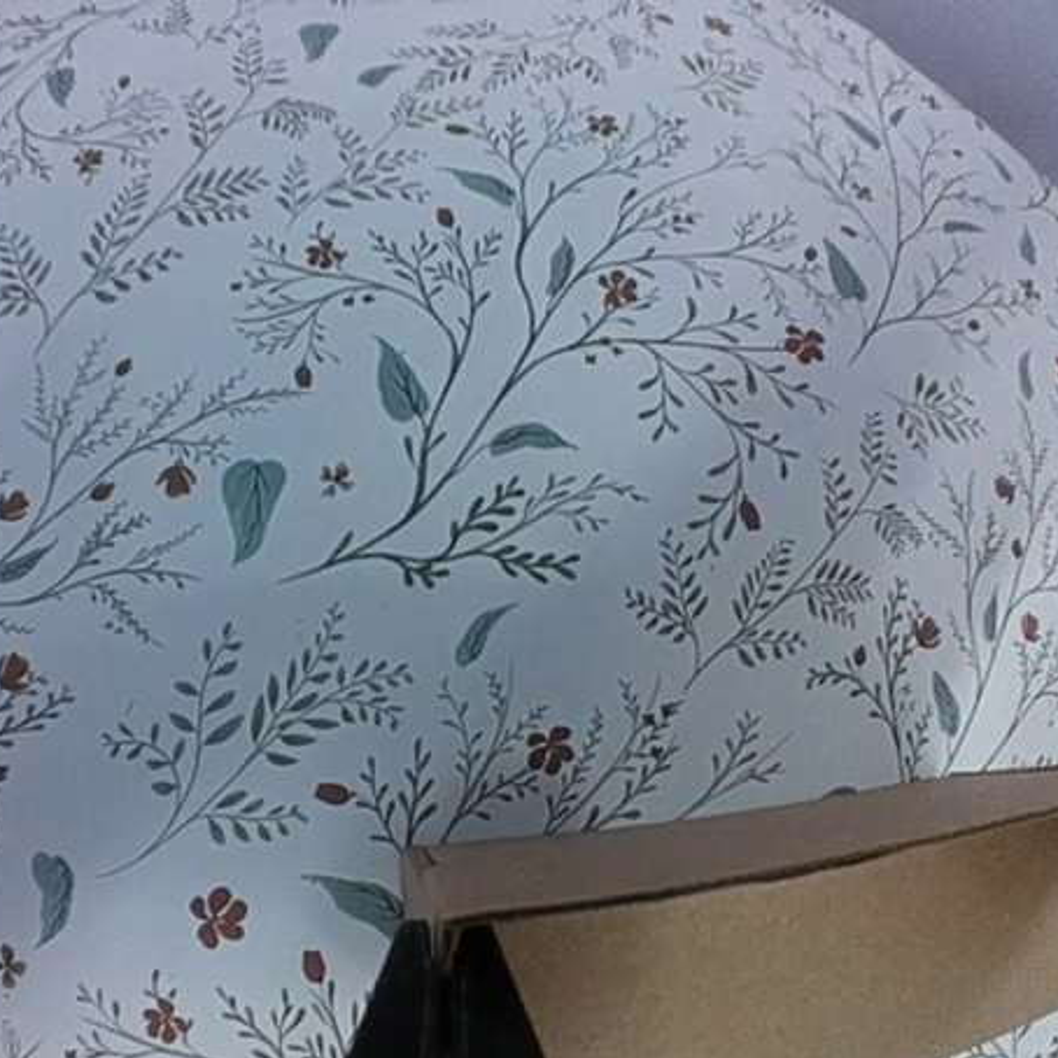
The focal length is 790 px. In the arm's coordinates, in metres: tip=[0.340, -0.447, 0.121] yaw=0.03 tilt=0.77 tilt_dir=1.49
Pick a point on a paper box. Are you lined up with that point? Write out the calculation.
Paper box: pixel (742, 965)
Where the gripper would land if it went straight down: (399, 878)
Offset right in the picture ≈ 0.052 m
Offset up in the picture ≈ -0.010 m
Picture right, in the arm's axes = (cos(yaw), sin(yaw)) = (cos(0.03), sin(0.03)) = (1.000, 0.030)
Picture up, in the arm's axes = (-sin(yaw), cos(yaw)) = (-0.030, 1.000)
Move = offset right * picture right + offset up * picture up = 0.052 * (1.000, 0.030) + (-0.010) * (-0.030, 1.000) = (0.052, -0.008) m
Target = tip + move = (0.340, -0.447) + (0.052, -0.008) = (0.392, -0.455) m
Length of the move = sqrt(0.052^2 + (-0.008)^2) = 0.053 m
Lined up (within 0.02 m)? 0.053 >= 0.02, so no
